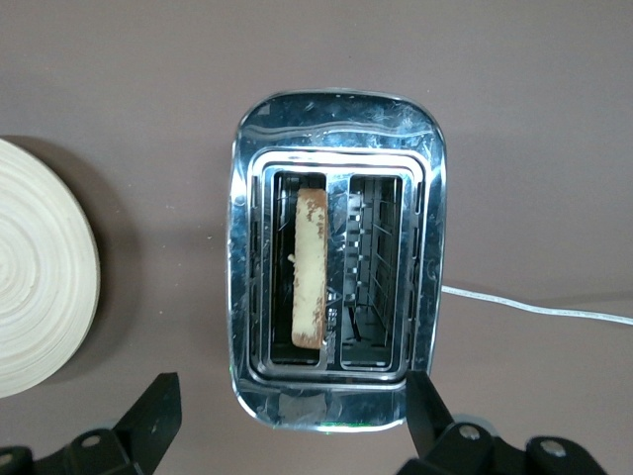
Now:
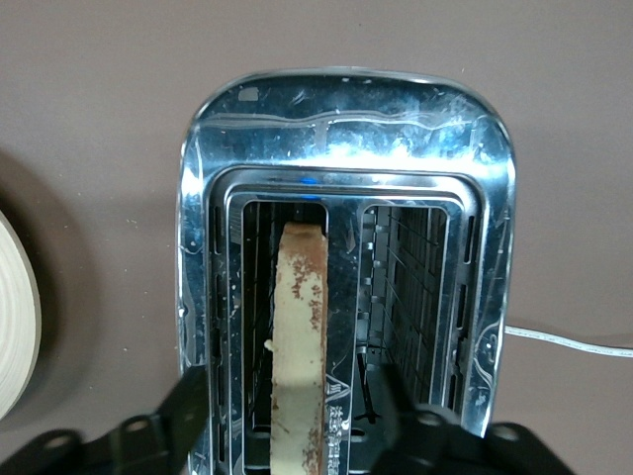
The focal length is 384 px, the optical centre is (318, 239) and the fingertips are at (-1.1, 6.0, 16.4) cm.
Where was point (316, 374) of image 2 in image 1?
[321, 264]
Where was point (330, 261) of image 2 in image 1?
[329, 210]
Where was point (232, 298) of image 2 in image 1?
[265, 235]
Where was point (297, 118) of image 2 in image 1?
[308, 119]
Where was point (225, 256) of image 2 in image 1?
[260, 208]
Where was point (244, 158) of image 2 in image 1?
[274, 144]
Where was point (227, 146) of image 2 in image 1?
[263, 137]
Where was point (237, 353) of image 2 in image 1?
[267, 273]
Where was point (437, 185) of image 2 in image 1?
[396, 161]
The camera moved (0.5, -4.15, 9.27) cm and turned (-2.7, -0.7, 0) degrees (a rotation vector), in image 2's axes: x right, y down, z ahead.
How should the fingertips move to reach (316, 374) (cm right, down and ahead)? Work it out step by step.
Same point in image 1: (321, 264)
Lens distortion: small
Without the rotation = (321, 264) rotated by (2.7, 0.7, 0) degrees = (326, 246)
Shift in y = 246 - 374 = -128 px
Pixels from centre = 246 - 239 = 7 px
Depth = (focal length · move down - pixels from centre · move ahead) / shift = (384 · (-4.15) - 7 · 9.27) / (-128) = (-1593.6 - 64.89) / (-128) = -1658.49 / (-128) = 13.0 cm
Right of the camera = (x - centre x) · depth / focal length = (316 - 318) · 13.0 / 384 = -0.1 cm
Down from the camera = (y - centre y) · depth / focal length = (374 - 239) · 13.0 / 384 = 4.6 cm
Offset = (right, down, depth) - fingertips = (-0.1, 4.6, 13.0) - (-1.1, 6.0, 16.4) = (1.0, -1.4, -3.4) cm
Between the fingers? maybe
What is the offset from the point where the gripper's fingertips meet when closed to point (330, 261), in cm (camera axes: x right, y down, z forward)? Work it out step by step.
Same point in image 1: (329, 210)
Lens distortion: small
Without the rotation = (329, 210) rotated by (2.7, 0.7, 0) degrees = (334, 192)
Shift in y = 192 - 261 = -69 px
Pixels from centre = 192 - 239 = -47 px
Depth = (focal length · move down - pixels from centre · move ahead) / shift = (384 · (-4.15) - (-47) · 9.27) / (-69) = (-1593.6 - (-435.69)) / (-69) = -1157.91 / (-69) = 16.8 cm
Right of the camera = (x - centre x) · depth / focal length = (330 - 318) · 16.8 / 384 = 0.5 cm
Down from the camera = (y - centre y) · depth / focal length = (261 - 239) · 16.8 / 384 = 1.0 cm
Offset = (right, down, depth) - fingertips = (0.5, 1.0, 16.8) - (-1.1, 6.0, 16.4) = (1.6, -5.0, 0.4) cm
Between the fingers? no
